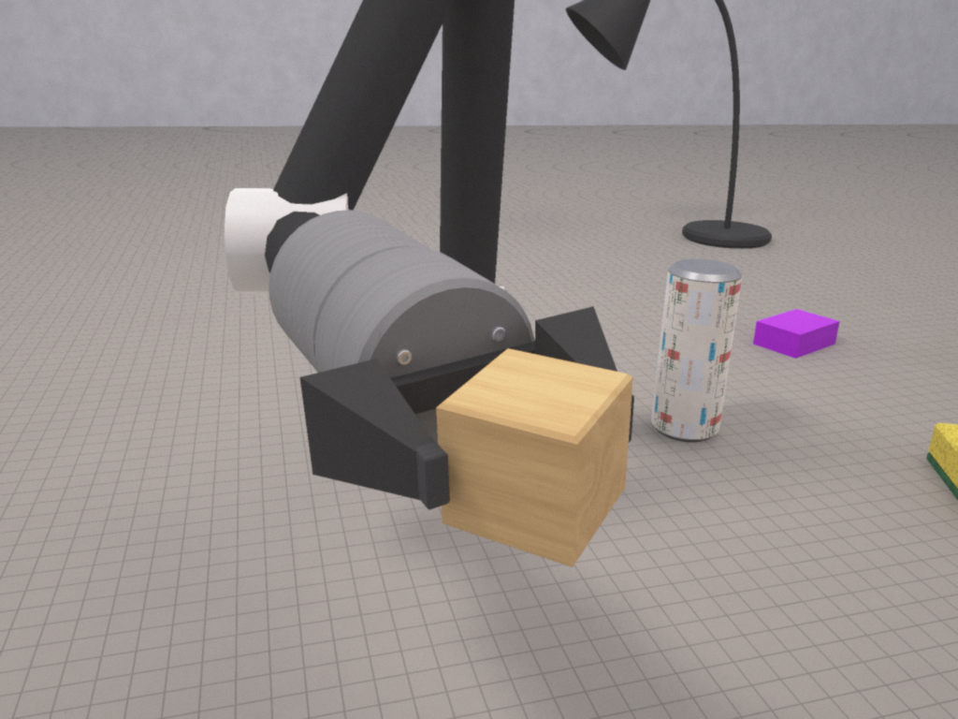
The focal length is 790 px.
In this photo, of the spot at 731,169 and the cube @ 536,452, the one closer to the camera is the cube @ 536,452.
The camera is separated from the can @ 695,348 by 58.1 centimeters.
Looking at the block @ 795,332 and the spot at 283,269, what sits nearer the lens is the spot at 283,269.
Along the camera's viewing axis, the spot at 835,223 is 141.9 centimeters out.
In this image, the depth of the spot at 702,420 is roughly 60.2 centimeters.
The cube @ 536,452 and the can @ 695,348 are 41.5 centimeters apart.
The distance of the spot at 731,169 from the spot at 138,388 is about 93.8 centimeters.
